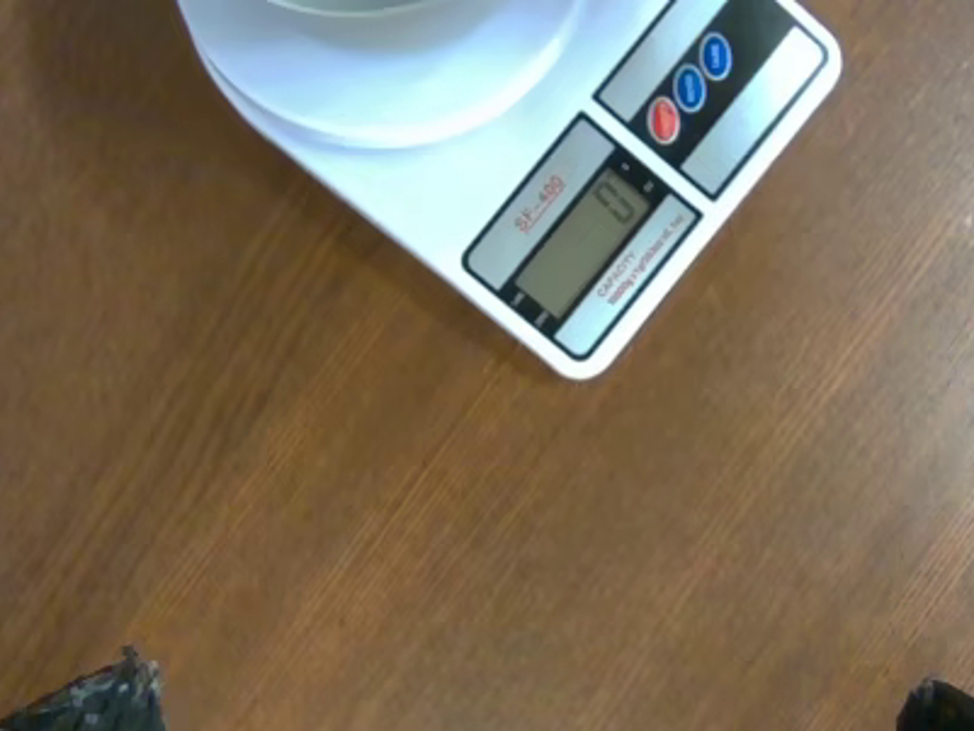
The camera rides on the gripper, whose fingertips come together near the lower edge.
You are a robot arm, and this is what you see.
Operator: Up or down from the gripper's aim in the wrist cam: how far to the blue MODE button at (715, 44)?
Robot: up 75 mm
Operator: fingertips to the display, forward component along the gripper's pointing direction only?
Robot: 208 mm
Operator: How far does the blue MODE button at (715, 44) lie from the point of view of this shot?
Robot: 273 mm
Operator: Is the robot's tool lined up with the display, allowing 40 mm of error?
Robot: yep
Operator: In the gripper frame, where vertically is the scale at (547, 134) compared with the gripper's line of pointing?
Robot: up 47 mm
